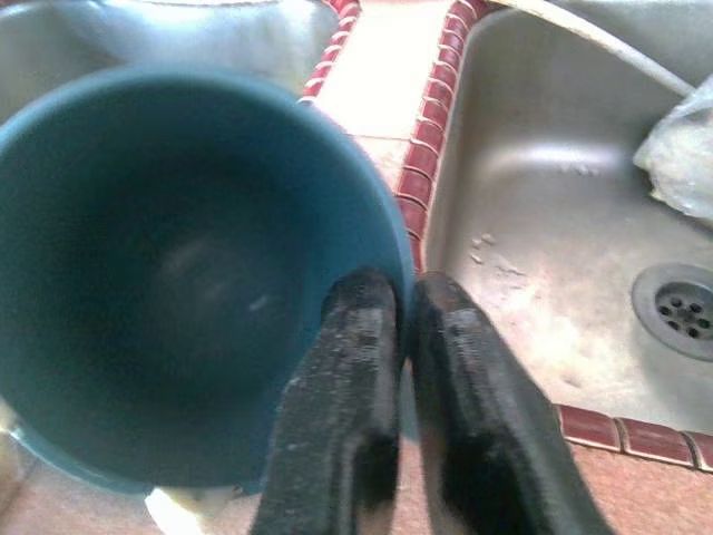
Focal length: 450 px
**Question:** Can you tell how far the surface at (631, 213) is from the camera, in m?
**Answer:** 0.394 meters.

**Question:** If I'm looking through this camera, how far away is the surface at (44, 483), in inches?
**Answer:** 5.9 inches.

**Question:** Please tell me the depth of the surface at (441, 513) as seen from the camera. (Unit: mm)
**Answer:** 65 millimeters.

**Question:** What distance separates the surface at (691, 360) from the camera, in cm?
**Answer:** 32.5 centimeters.

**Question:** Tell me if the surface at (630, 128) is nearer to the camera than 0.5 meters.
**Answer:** Yep.

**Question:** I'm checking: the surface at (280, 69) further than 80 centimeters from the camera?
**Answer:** Nope.

